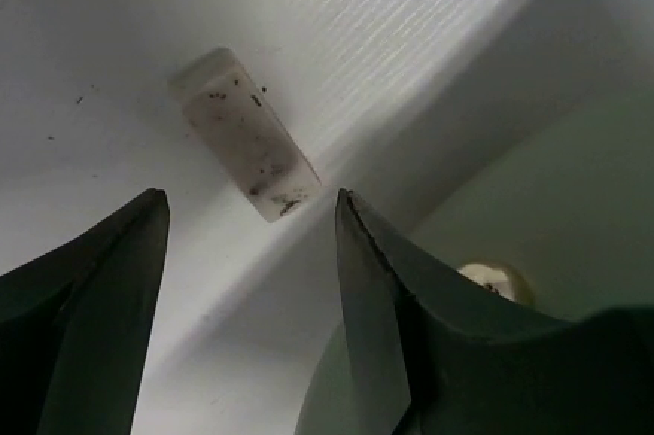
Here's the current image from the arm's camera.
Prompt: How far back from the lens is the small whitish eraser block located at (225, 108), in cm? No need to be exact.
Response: 15 cm

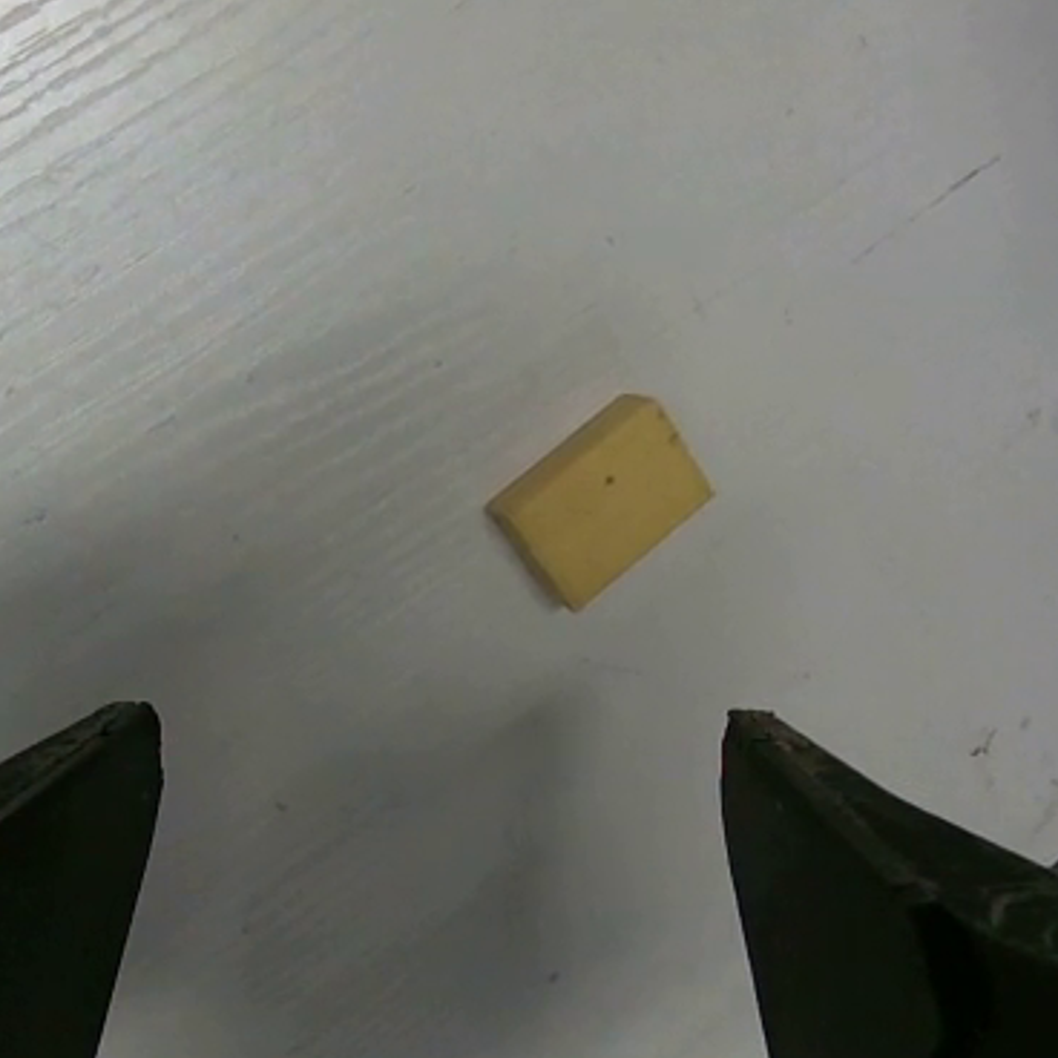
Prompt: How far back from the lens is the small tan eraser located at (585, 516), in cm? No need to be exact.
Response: 19 cm

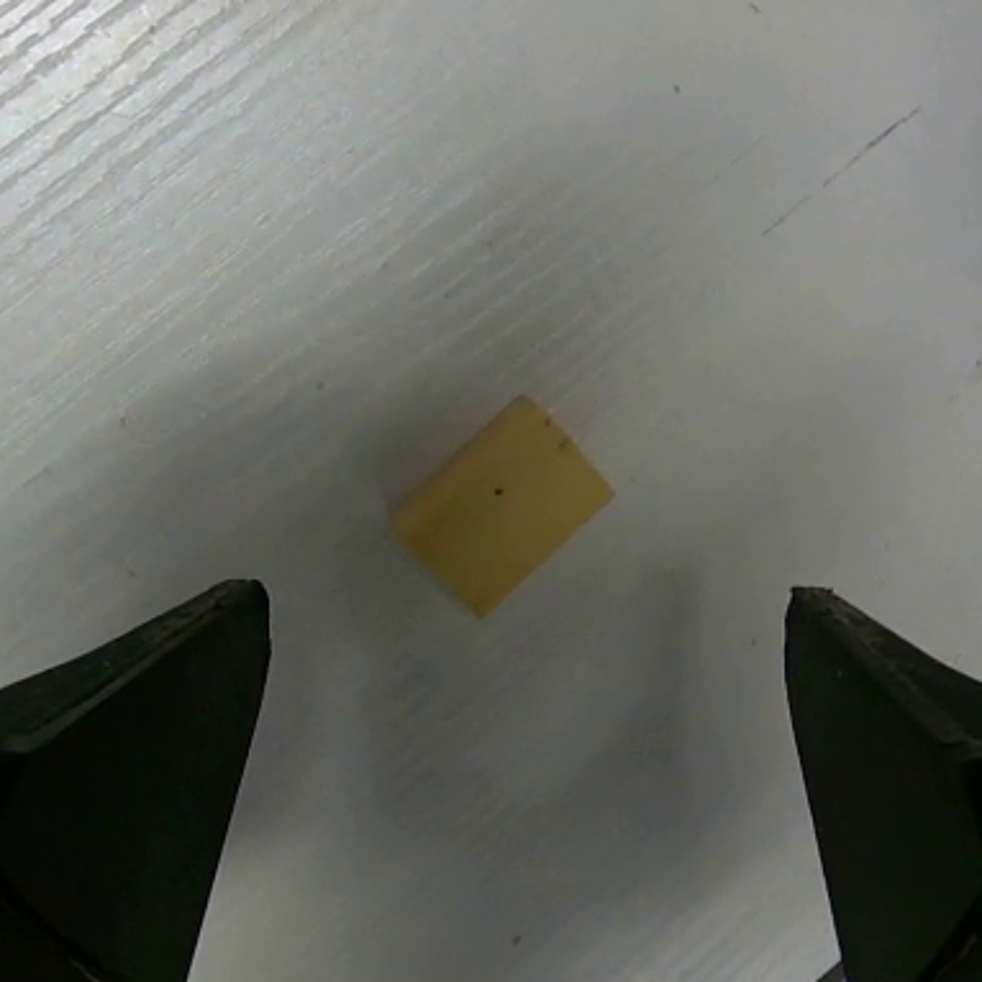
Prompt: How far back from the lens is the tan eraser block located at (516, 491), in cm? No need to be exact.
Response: 17 cm

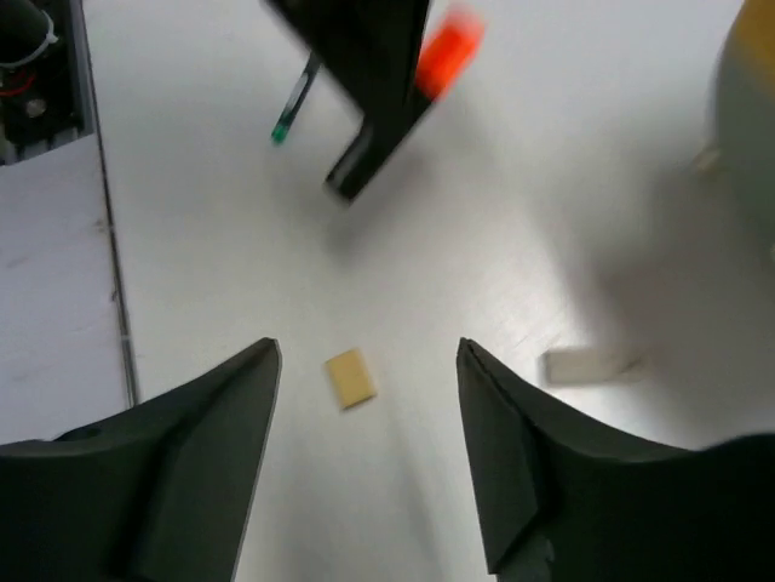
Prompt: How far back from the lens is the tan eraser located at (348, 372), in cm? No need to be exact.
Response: 30 cm

